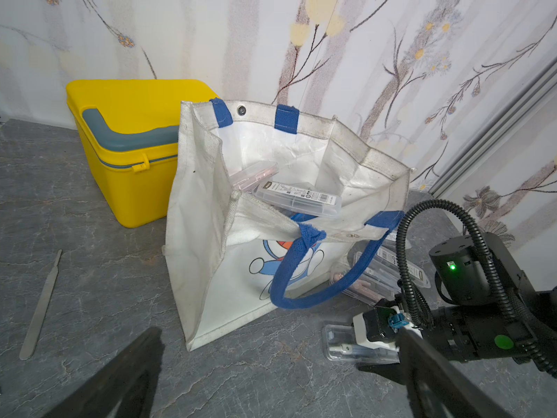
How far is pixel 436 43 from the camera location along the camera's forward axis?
0.506 meters

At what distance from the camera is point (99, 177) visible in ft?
1.131

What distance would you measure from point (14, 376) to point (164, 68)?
46.0 centimetres

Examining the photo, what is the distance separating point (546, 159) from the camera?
57.9 cm

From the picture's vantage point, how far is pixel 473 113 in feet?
2.121

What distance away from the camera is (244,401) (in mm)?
282

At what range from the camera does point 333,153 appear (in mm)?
364

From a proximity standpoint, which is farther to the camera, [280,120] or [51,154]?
[51,154]

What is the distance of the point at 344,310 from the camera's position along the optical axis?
1.320ft

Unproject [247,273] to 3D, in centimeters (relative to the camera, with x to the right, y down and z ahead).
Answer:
(-3.8, 7.6, 29.5)

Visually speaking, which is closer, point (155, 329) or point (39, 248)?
point (155, 329)

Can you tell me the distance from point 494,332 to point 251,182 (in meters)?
0.320

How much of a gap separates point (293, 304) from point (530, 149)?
2.457 ft

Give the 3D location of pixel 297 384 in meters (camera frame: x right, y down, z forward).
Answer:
(0.025, 0.217, 0.310)

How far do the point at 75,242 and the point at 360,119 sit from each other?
62.4cm

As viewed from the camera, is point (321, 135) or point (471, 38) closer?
point (321, 135)

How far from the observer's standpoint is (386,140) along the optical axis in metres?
0.662
